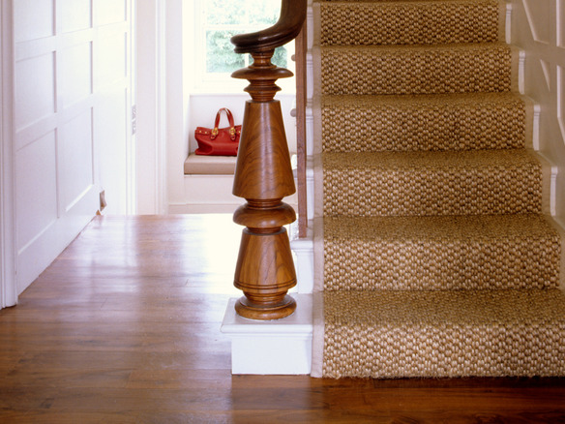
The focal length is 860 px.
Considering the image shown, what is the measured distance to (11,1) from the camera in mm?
2868

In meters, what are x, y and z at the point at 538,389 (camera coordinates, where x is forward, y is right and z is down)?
(2.23, 0.65, 0.45)

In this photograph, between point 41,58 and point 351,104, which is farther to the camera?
point 41,58

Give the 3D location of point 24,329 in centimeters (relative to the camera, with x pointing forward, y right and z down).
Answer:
(269, -82, 37)

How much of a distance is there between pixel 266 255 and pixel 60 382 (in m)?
0.64

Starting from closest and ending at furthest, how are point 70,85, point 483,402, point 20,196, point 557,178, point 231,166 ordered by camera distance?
point 483,402
point 557,178
point 20,196
point 70,85
point 231,166

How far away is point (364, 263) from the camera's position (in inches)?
96.8

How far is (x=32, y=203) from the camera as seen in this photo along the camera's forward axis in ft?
10.7

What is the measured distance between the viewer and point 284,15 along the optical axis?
2364 millimetres

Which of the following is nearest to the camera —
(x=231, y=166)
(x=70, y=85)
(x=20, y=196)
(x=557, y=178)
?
(x=557, y=178)

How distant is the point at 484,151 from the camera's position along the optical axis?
287cm

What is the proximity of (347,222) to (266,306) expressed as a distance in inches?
17.3

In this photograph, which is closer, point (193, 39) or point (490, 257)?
point (490, 257)

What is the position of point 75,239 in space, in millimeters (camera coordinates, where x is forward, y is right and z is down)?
(3918, -950, 127)

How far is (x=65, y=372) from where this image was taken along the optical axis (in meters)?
2.33

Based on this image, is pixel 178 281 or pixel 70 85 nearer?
pixel 178 281

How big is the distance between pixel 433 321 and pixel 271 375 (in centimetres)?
45

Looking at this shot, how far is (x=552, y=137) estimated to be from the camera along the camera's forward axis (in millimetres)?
2693

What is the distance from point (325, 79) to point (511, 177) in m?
0.80

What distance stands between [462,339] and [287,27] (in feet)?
3.10

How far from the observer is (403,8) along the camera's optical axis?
11.0ft

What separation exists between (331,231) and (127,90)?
3.34m

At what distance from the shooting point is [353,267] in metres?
2.46
